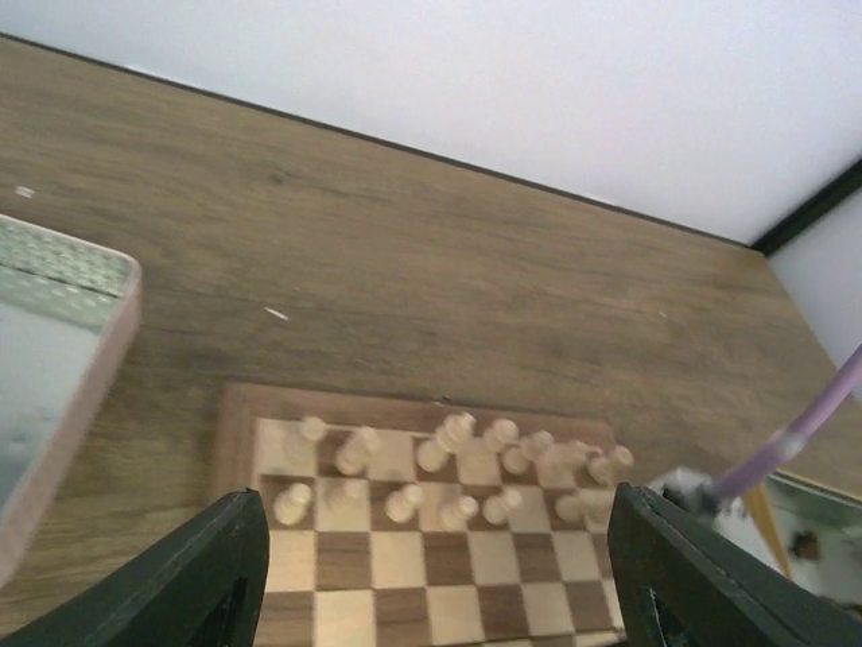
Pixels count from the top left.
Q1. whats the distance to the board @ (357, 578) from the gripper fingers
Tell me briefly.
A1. Roughly 20.9 cm.

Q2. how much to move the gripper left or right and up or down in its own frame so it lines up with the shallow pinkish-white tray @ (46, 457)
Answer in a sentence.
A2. You'd move 17.5 cm left and 7.9 cm down.

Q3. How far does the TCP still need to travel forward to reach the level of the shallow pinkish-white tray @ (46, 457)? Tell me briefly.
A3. Around 11.5 cm forward.

